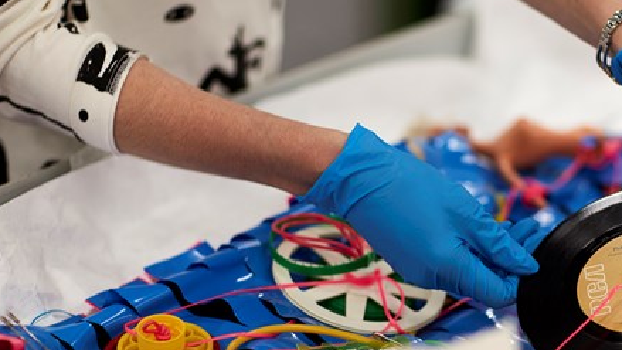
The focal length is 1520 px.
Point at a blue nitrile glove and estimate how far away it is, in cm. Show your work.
Location: (421, 221)
Opposite edges: (333, 162), (515, 286)
Span in the image = √((515 − 333)² + (286 − 162)²) = 220 px
Physical span ≈ 14.8 cm
Distance from the camera = focal length × physical span / span in the image = 1520 × 14.8 / 220 = 102.3 cm
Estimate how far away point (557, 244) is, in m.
1.06
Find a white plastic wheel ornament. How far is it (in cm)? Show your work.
Location: (356, 294)
Opposite edges: (272, 265), (437, 316)
Span in the image = √((437 − 272)² + (316 − 265)²) = 173 px
Physical span ≈ 12.2 cm
Distance from the camera = focal length × physical span / span in the image = 1520 × 12.2 / 173 = 107.2 cm
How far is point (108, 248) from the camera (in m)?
1.16
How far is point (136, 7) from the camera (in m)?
1.20
